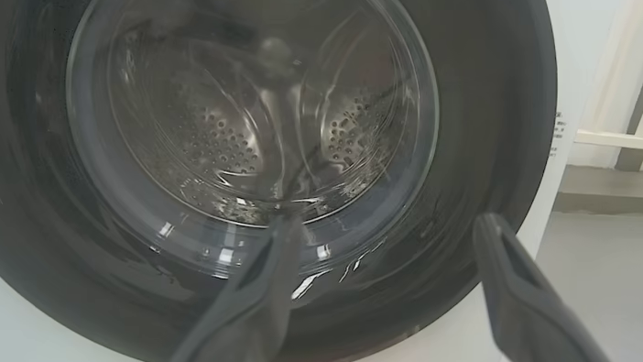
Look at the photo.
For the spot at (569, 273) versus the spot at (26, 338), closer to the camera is the spot at (26, 338).
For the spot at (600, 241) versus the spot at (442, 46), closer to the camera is the spot at (442, 46).
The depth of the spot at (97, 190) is 40.4 cm.
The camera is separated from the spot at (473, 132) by 36.9 cm.
